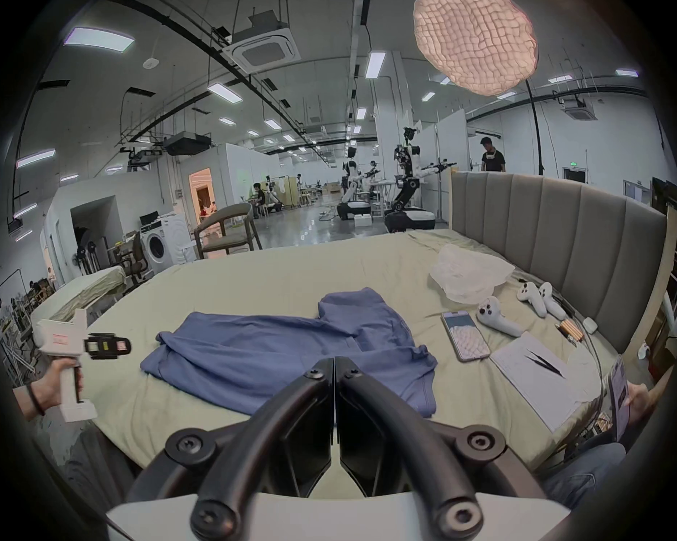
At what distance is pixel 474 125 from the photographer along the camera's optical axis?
251.23 inches

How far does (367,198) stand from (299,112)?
550.0cm

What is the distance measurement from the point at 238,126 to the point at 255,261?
810.4 cm

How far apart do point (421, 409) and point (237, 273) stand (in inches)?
34.18

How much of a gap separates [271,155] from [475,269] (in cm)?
837.5

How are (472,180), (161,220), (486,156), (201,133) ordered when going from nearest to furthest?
(472,180)
(161,220)
(486,156)
(201,133)

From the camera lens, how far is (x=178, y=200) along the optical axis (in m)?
5.954

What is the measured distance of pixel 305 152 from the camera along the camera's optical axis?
693.6cm

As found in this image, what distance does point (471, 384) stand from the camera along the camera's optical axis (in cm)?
27.2

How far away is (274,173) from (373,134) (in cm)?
406.1

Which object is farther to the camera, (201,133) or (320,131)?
(320,131)

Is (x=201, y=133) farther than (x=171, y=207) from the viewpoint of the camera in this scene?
No

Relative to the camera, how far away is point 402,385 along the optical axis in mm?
296

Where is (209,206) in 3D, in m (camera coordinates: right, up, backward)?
(-4.875, 2.430, -6.546)

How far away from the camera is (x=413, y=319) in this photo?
46.4cm

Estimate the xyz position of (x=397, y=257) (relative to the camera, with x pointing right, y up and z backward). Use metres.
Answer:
(0.240, 0.054, -0.820)

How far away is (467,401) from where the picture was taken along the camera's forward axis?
24.7 centimetres

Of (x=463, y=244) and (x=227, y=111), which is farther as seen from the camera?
(x=227, y=111)

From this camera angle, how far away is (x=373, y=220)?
377.2cm

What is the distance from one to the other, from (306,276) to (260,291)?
0.177m

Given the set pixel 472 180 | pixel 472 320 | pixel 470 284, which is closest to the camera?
pixel 472 320

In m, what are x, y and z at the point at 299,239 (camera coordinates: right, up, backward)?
(-0.647, 0.507, -3.345)

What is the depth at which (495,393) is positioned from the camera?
24.0 cm
